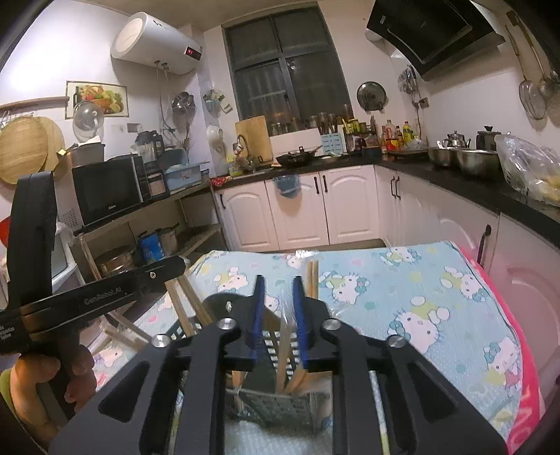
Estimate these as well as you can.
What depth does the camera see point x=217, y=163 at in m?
1.9 m, roughly.
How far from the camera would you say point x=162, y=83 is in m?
I'd estimate 1.4 m.
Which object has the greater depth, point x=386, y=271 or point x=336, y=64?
I'd go with point x=336, y=64.
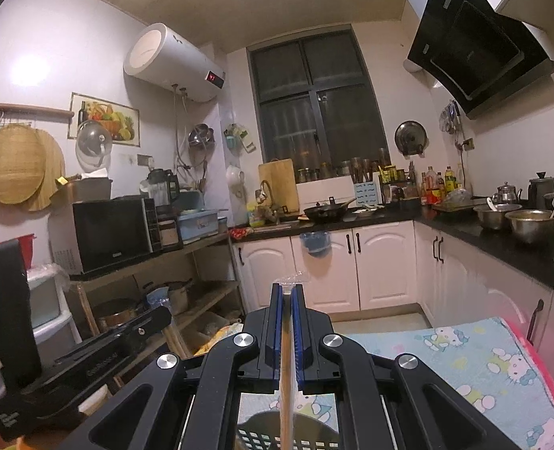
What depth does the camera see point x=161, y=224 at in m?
1.1 m, roughly.
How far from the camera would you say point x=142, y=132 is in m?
I'd estimate 1.4 m.
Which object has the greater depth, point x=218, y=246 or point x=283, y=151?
I'd go with point x=283, y=151.
